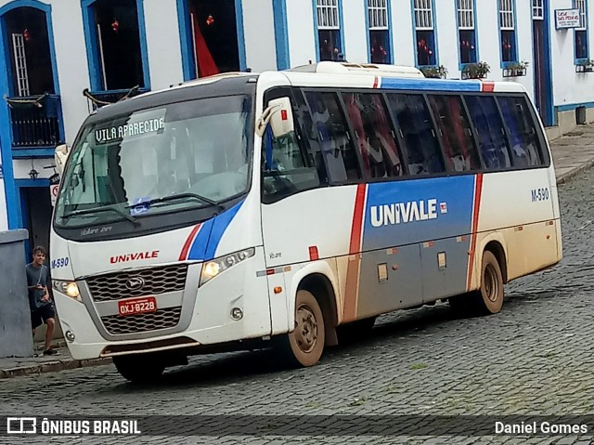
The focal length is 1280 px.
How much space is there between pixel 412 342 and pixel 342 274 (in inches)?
57.2

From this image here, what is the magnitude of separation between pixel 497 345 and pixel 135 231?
3.76 m

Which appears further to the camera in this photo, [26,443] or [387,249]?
[387,249]

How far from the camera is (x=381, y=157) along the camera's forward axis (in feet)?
45.6

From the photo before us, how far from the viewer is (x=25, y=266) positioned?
17.7 metres

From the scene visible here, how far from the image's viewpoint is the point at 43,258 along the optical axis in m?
18.1

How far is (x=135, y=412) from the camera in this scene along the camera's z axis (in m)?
10.4

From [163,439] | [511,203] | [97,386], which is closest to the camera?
[163,439]

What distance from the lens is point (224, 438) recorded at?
878cm

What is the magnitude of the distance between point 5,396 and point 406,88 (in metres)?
5.66

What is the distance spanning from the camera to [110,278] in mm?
11602

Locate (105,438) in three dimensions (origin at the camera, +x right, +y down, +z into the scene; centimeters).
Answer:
(-138, 155, 920)

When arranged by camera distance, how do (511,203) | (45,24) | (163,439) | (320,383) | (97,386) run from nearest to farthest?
(163,439), (320,383), (97,386), (511,203), (45,24)

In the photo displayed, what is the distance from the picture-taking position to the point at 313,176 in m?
12.6

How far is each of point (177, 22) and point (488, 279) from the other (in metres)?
11.4

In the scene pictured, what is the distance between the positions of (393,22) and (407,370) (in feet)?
56.9

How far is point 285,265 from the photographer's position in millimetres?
11867

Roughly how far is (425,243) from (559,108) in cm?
2328

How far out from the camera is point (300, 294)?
12234mm

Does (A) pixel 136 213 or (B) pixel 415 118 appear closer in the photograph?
(A) pixel 136 213

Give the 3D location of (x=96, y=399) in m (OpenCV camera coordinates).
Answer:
(-1.84, 1.62, 11.77)

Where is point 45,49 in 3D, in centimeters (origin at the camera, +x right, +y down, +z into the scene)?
(-544, -374, 2777)

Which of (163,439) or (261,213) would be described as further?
(261,213)
